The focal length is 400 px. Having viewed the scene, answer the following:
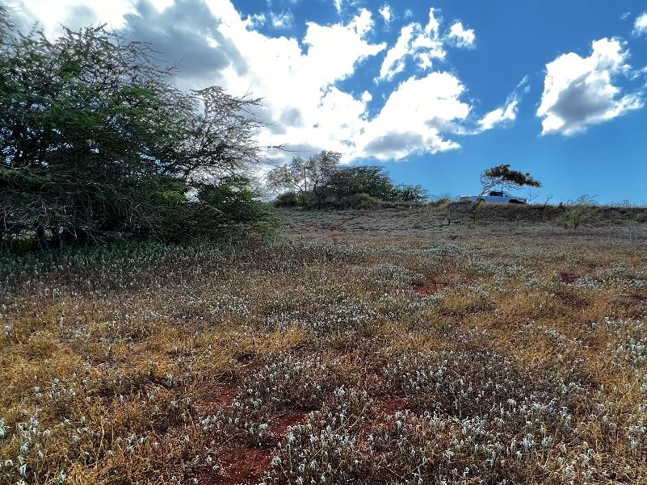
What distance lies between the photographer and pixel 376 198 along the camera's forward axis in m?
53.7

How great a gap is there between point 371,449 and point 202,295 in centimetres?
620

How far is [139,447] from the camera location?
3.69 metres

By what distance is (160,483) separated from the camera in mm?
3283

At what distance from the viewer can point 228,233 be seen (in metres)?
17.0

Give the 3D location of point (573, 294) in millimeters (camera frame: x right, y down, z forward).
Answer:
(6072, 1274, 8691)

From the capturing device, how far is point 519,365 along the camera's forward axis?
492 cm

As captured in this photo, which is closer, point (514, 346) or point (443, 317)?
point (514, 346)

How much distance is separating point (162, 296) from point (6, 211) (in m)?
5.17

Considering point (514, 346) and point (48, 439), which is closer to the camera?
point (48, 439)

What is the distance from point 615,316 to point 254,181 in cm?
1352

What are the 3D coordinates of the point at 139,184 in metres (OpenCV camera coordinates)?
(-5.52, -1.63, 14.05)

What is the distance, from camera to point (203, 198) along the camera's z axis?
1630cm

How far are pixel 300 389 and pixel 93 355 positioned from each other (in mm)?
3041

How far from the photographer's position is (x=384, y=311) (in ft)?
25.2

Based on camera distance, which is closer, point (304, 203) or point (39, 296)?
point (39, 296)

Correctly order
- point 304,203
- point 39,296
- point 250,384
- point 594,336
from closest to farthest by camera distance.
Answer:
point 250,384 → point 594,336 → point 39,296 → point 304,203

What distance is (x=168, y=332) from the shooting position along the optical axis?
667 centimetres

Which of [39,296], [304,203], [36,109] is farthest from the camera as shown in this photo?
[304,203]

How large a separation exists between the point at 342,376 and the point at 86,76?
12.9m

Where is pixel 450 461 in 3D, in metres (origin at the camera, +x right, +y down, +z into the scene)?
(1.13, 1.95, 3.18)

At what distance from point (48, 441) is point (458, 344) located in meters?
4.94

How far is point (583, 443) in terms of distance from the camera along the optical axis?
3.17m
